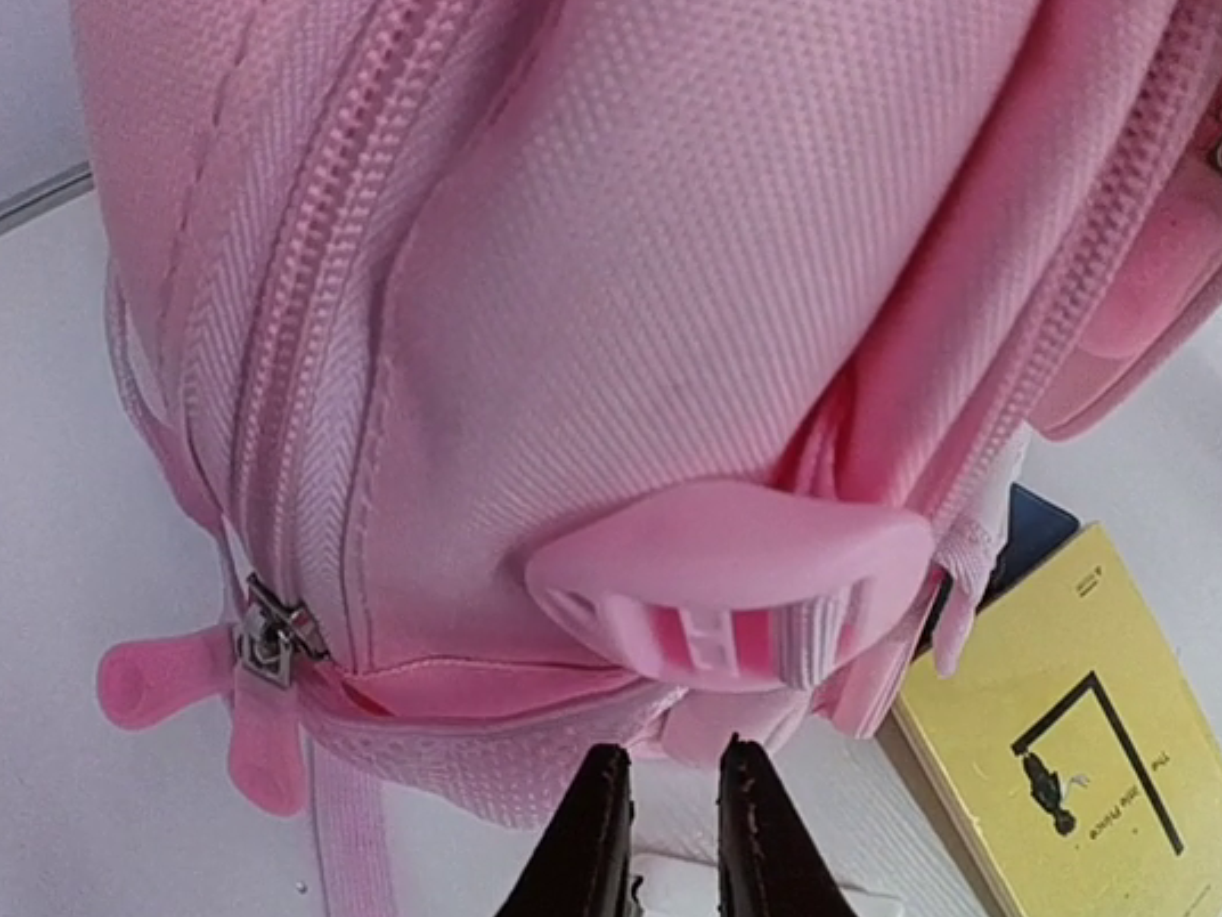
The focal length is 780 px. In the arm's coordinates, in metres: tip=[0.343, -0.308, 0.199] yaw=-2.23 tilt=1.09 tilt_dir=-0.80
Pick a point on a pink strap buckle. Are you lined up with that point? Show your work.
Pink strap buckle: pixel (728, 582)
Going straight down, the gripper lands at: (551, 821)
Error right in the image ≈ -0.004 m
Error up in the image ≈ 0.015 m
Image right, in the arm's axes = (cos(yaw), sin(yaw)) = (cos(-2.23), sin(-2.23)) = (-0.612, -0.790)
Image up, in the arm's axes = (-sin(yaw), cos(yaw)) = (0.790, -0.612)
Move = error right * image right + error up * image up = -0.004 * (-0.612, -0.790) + 0.015 * (0.790, -0.612) = (0.014, -0.006) m
New position = tip + move = (0.343, -0.308) + (0.014, -0.006) = (0.357, -0.314) m
Length of the move = sqrt(0.014^2 + (-0.006)^2) = 0.015 m
Lined up (within 0.02 m)? 0.015 < 0.02, so yes
